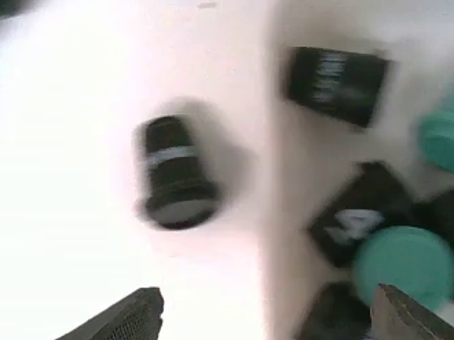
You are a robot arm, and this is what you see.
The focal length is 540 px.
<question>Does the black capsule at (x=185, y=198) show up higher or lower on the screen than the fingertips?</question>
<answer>The black capsule at (x=185, y=198) is higher in the frame.</answer>
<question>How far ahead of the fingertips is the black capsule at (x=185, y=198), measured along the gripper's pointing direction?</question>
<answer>Looks like 7.0 centimetres.</answer>
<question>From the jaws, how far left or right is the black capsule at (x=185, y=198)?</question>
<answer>Looks like 2.7 centimetres to the left.</answer>
